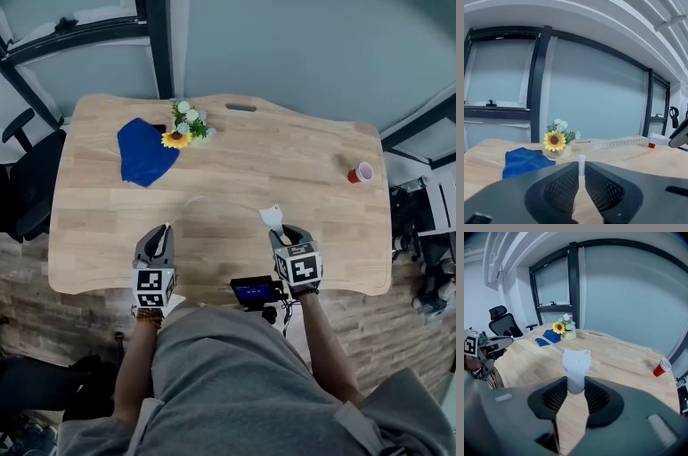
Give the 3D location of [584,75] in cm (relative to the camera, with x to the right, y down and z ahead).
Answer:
(8.5, -40.6, 99.2)

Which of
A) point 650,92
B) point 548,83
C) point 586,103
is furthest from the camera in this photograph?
point 650,92

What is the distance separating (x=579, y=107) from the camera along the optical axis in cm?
101.2

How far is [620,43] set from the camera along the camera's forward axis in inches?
34.00

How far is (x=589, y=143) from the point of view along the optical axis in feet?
2.037

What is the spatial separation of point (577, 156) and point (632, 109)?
1245 mm

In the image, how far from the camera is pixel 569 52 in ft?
2.991

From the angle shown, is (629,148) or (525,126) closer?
(629,148)

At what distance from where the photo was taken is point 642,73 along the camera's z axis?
1.297m

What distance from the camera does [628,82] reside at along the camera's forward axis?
120.2 centimetres

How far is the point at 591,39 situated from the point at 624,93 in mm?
824

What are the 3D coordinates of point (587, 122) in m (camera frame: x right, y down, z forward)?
(0.135, 0.122, 1.060)

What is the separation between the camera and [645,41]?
0.826m

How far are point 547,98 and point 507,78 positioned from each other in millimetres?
449

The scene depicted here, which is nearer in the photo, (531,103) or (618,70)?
(531,103)

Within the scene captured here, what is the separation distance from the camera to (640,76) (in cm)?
128.7

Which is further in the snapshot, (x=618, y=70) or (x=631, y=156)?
(x=618, y=70)

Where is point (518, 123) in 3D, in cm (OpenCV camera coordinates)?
(-54.9, 10.6, 80.5)

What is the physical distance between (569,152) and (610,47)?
4.097ft

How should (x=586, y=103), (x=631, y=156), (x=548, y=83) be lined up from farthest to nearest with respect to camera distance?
(x=586, y=103)
(x=548, y=83)
(x=631, y=156)

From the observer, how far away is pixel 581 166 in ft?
0.326

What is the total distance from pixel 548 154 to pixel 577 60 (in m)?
0.951

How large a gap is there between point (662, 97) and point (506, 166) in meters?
2.589
